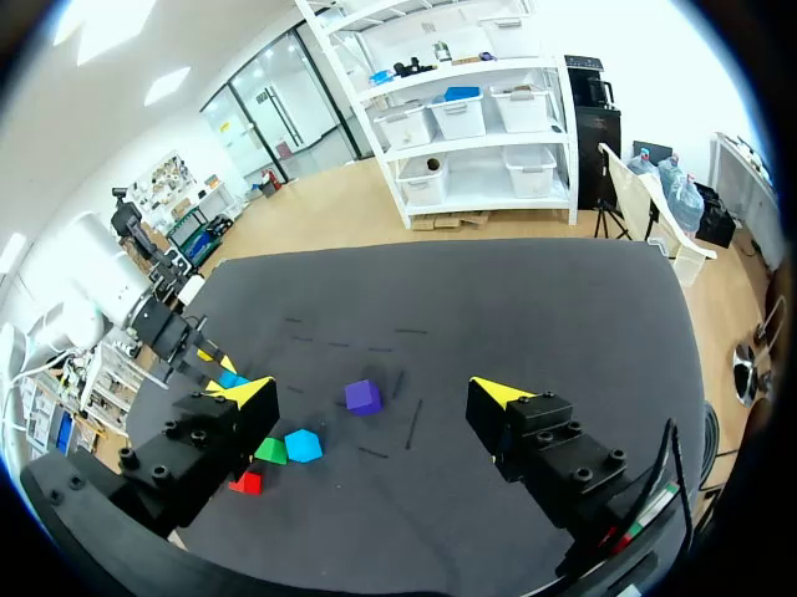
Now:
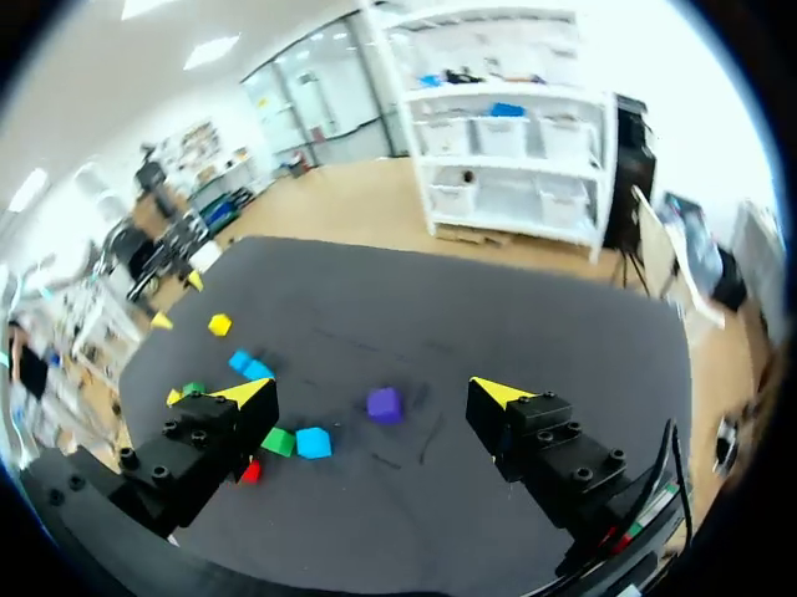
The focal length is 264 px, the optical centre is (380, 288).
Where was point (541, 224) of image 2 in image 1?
[514, 197]
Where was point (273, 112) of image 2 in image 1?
[237, 135]
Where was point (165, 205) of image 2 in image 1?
[145, 246]
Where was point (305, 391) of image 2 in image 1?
[291, 397]
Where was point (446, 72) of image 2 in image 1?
[395, 66]
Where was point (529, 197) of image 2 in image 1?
[498, 173]
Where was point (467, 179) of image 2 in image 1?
[433, 167]
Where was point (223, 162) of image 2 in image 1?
[195, 193]
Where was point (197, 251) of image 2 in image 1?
[184, 286]
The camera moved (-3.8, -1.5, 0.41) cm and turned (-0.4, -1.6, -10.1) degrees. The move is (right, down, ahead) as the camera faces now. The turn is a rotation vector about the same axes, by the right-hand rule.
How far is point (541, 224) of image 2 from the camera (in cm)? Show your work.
Same point in image 1: (514, 197)
Lens distortion: too large to triangulate
Depth by eye ≈ 132.7 cm
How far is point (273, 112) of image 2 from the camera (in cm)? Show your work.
Same point in image 1: (237, 135)
Lens distortion: too large to triangulate
Depth by eye ≈ 386.1 cm
